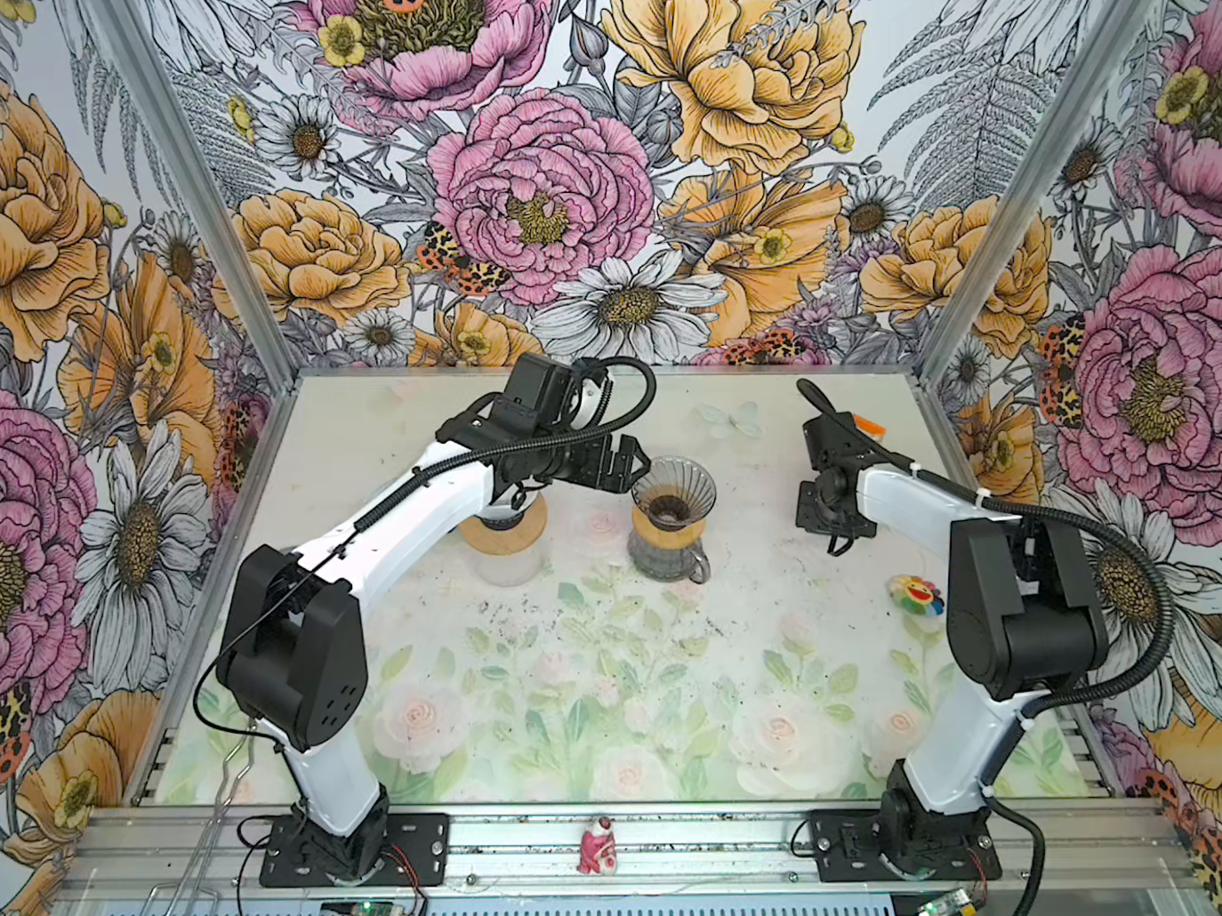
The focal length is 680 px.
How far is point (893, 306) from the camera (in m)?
1.183
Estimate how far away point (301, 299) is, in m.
1.160
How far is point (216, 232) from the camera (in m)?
1.018
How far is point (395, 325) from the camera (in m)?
1.210
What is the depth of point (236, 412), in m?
1.123
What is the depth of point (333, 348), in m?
1.238
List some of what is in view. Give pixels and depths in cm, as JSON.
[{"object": "pink small figurine", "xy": [598, 847], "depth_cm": 71.7}]
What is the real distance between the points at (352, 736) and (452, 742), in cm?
28.1
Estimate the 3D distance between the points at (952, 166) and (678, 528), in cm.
66.7
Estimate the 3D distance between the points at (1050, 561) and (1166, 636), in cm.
10.2
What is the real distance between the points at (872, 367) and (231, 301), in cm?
114.5
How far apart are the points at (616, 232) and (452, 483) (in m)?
0.626
